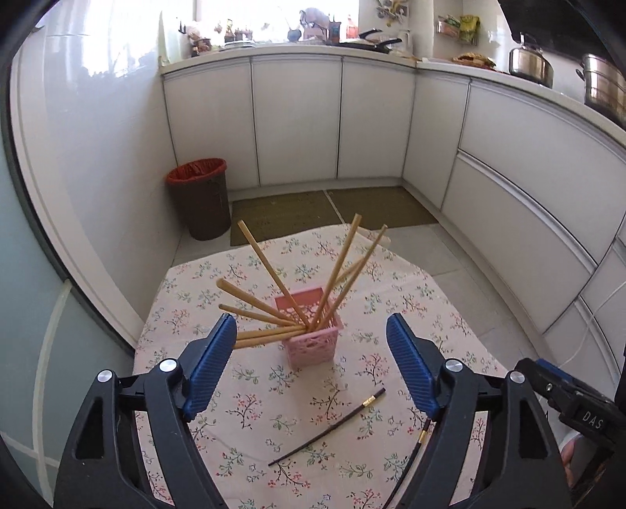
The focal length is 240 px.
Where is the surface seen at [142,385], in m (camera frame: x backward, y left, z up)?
(-0.062, 0.062, -0.047)

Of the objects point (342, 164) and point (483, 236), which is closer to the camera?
point (483, 236)

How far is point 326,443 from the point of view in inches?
10.00

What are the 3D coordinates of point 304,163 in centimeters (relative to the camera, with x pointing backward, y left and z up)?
(-115.4, 4.5, 46.7)

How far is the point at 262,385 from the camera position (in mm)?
320

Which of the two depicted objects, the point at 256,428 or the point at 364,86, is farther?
the point at 364,86

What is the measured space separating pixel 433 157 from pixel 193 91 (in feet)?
3.771

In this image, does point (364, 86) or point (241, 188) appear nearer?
point (364, 86)

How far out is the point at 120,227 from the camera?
0.518 m

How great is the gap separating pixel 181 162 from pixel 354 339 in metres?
1.104

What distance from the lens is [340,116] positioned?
101.4 centimetres

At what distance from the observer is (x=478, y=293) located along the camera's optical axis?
2.533 feet

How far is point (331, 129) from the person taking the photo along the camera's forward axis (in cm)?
105.6

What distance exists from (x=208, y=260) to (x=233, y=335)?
0.447m

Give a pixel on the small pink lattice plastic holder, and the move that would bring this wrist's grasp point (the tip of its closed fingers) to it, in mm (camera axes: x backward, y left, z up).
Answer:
(312, 352), offset (-189, 1, -99)

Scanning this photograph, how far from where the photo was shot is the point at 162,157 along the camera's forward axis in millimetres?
808

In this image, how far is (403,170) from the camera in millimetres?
1289

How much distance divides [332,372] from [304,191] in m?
1.089
